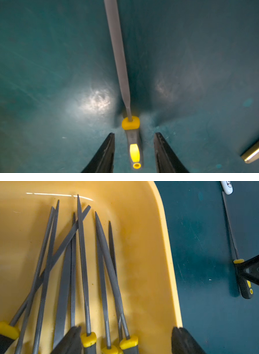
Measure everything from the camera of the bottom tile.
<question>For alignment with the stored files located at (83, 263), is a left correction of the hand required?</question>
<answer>yes</answer>
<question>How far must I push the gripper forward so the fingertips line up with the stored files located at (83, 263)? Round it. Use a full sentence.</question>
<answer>Only counting the approach direction, the stored files located at (83, 263) is forward of the fingertip plane by 0.07 m.</answer>
